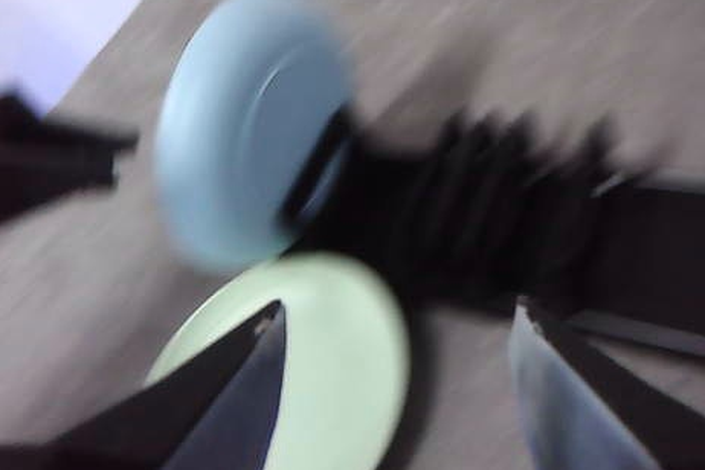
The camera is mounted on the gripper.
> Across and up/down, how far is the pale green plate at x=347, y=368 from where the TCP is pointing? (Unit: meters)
left: 0.035, down: 0.206
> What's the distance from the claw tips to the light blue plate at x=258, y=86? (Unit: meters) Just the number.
0.295
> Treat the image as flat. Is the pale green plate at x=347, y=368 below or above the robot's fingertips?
below
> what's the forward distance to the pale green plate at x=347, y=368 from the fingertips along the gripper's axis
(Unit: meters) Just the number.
0.265
